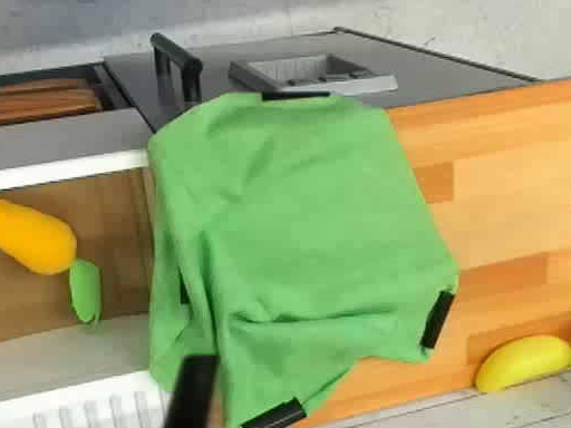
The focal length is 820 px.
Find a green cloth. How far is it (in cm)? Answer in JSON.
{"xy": [310, 225], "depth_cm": 58.9}
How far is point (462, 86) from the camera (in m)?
0.65
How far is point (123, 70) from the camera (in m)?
0.93
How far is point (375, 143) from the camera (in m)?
0.59
